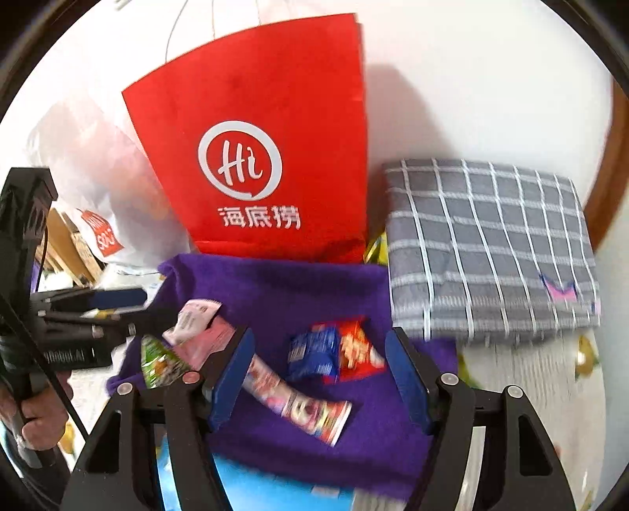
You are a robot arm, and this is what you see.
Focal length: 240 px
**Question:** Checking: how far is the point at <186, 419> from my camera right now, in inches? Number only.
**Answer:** 2.0

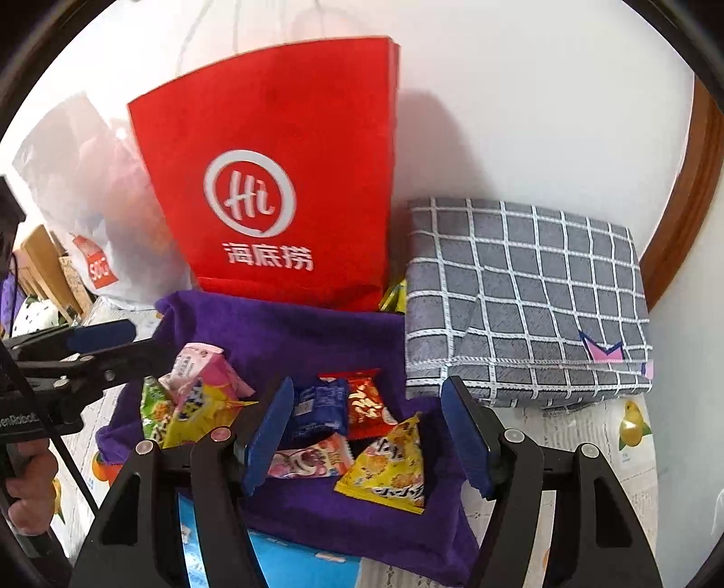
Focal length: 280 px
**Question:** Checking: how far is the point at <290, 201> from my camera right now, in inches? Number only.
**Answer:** 7.8

